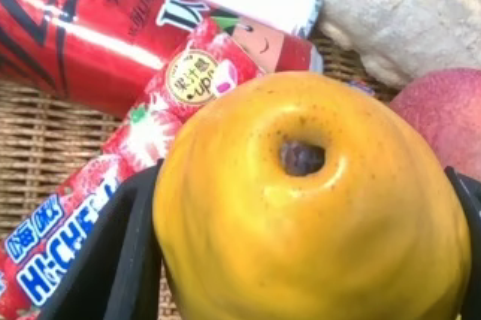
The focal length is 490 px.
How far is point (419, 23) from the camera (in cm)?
23.5
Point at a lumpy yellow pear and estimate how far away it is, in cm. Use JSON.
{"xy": [311, 231], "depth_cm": 7.3}
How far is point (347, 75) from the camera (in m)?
0.266
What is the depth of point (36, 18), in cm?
17.4
